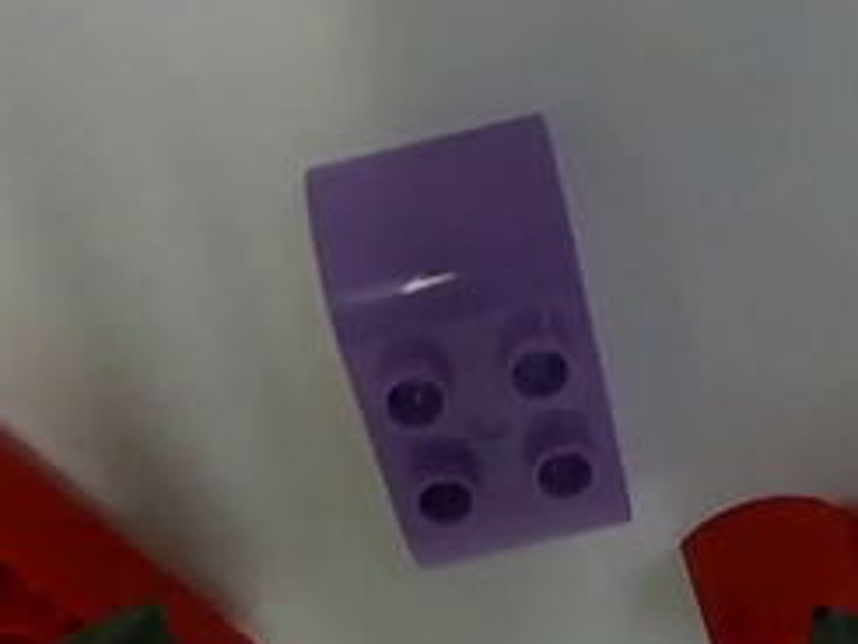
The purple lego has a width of 3.1 cm.
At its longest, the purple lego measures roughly 5.6 cm.
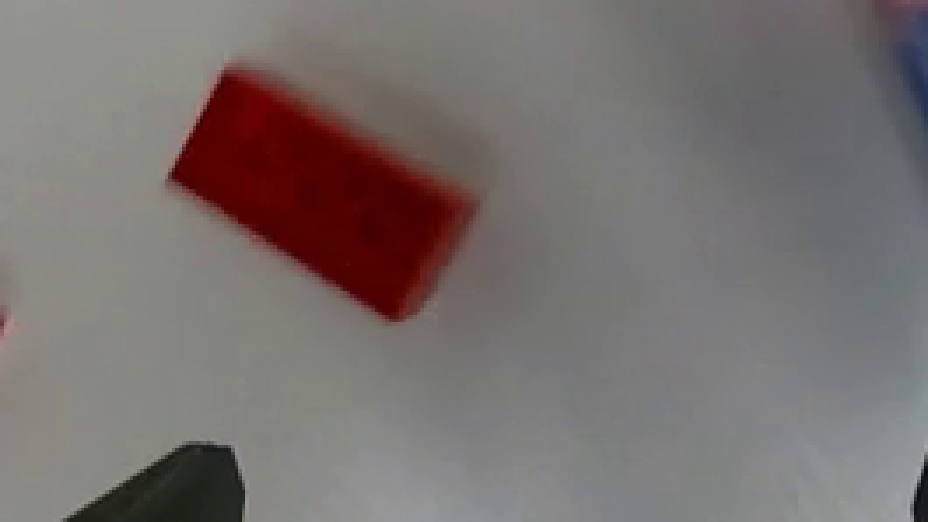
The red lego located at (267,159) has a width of 3.2 cm.
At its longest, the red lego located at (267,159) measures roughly 6.7 cm.
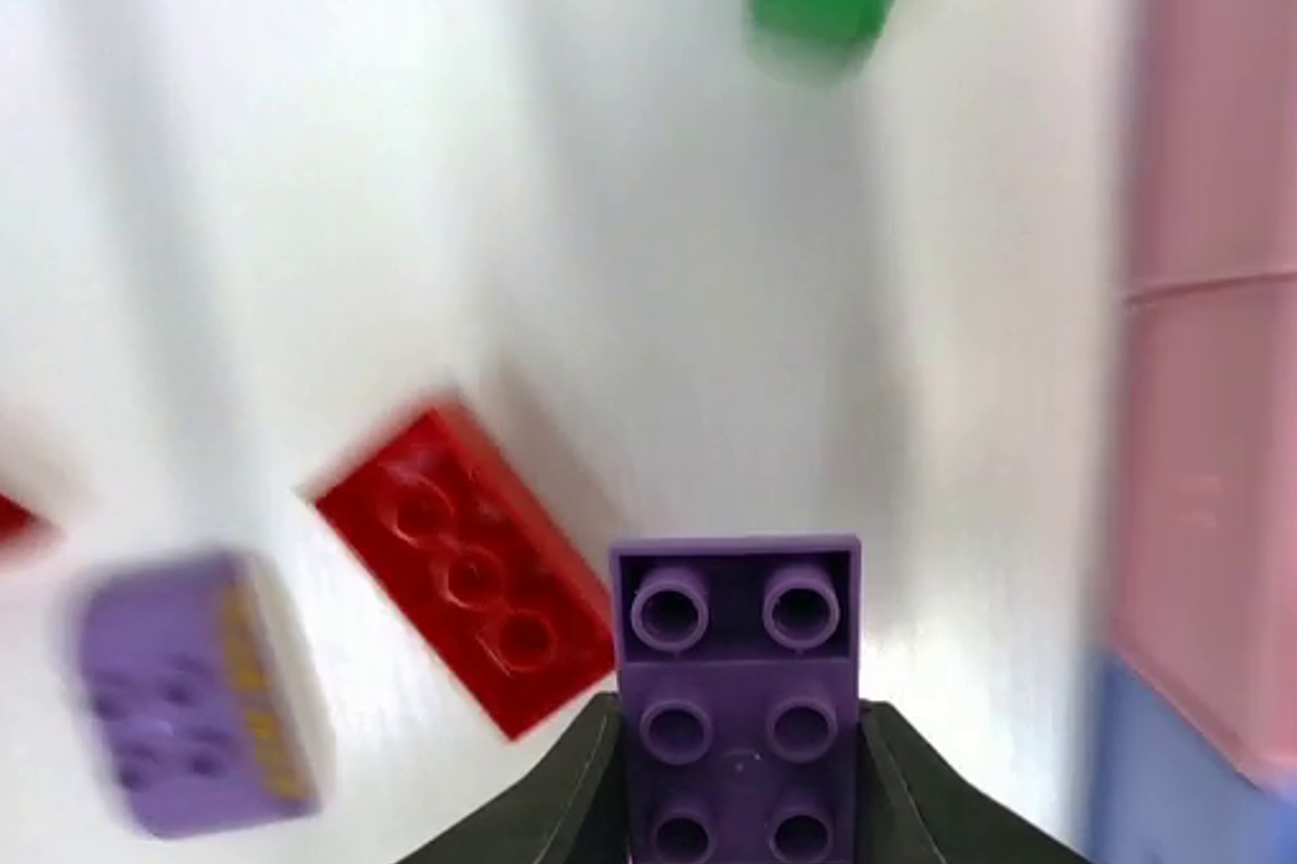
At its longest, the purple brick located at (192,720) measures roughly 5.9 cm.
